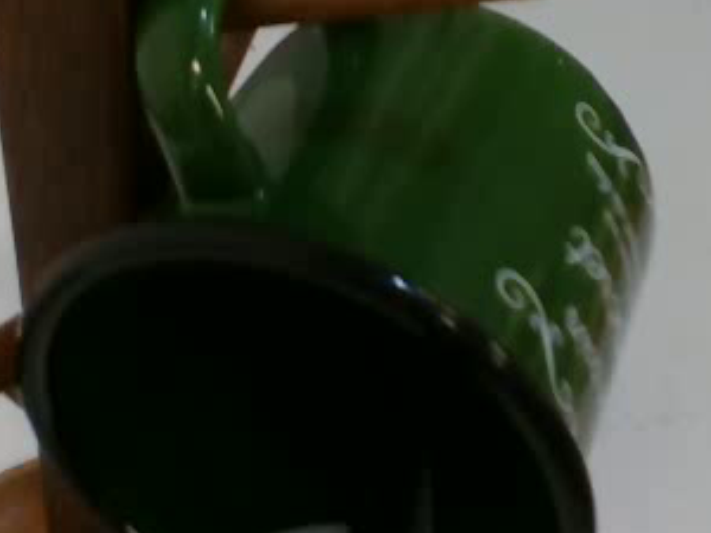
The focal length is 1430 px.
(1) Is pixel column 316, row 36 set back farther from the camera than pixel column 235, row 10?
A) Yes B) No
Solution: A
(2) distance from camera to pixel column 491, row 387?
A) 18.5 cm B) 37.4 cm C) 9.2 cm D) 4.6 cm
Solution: A
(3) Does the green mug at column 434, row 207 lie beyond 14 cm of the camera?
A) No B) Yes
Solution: B
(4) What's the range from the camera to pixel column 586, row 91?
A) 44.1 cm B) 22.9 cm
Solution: B
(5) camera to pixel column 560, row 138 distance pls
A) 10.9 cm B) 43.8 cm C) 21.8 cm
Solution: C
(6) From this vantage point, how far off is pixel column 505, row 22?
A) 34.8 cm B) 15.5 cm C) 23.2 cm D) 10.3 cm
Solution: C
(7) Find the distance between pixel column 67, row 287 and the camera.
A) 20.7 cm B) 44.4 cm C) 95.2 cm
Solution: A
